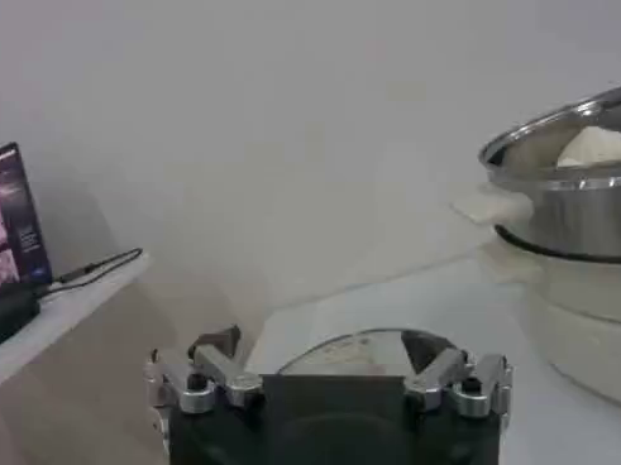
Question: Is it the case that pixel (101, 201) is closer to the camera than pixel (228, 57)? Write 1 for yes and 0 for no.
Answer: 0

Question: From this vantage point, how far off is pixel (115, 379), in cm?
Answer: 95.7 cm.

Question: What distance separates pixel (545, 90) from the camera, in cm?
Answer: 62.8 cm.

